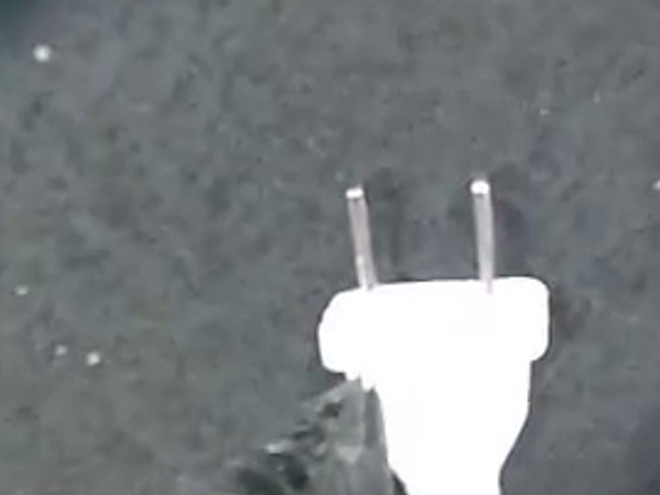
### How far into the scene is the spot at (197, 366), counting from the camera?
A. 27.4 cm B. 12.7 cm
B

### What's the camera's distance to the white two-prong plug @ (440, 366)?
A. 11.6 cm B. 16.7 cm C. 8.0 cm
A

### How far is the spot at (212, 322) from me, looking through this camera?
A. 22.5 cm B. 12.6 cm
B

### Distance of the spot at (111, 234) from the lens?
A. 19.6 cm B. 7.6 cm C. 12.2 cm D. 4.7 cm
C

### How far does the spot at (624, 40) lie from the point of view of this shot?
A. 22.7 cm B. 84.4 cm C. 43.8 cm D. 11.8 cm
D

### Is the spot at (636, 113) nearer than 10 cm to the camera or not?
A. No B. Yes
A

